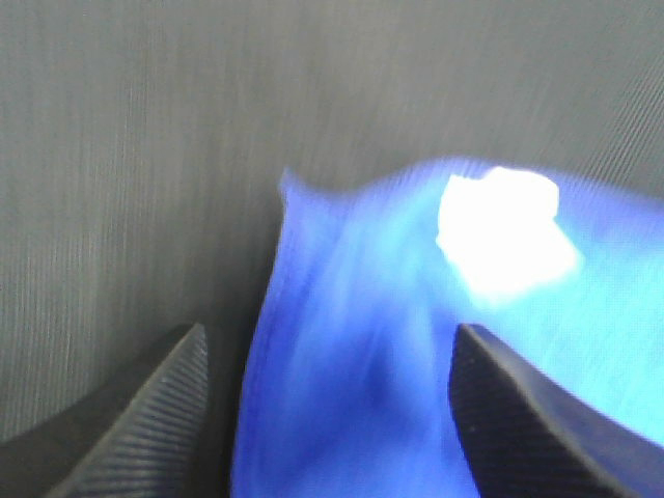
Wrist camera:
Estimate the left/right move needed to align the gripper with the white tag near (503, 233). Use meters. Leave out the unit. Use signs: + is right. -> 0.055
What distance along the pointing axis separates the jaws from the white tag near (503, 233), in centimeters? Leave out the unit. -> 4.6
